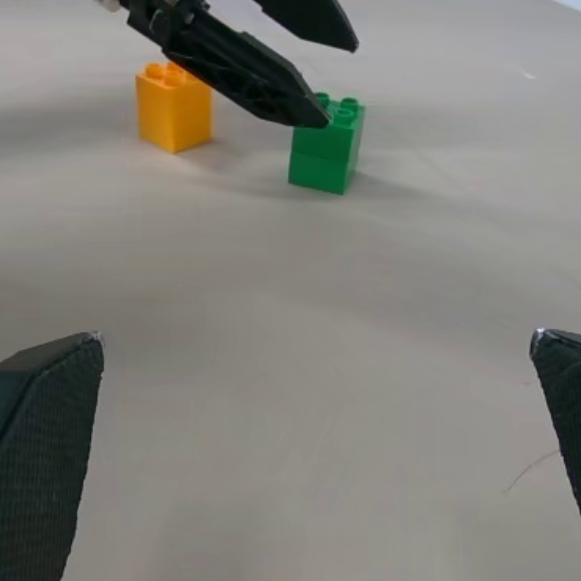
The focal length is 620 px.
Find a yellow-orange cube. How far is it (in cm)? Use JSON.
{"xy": [175, 99], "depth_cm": 35.0}
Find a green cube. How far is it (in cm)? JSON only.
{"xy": [325, 153], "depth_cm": 33.3}
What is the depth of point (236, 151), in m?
0.376
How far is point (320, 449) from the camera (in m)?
0.208
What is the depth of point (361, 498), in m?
0.193
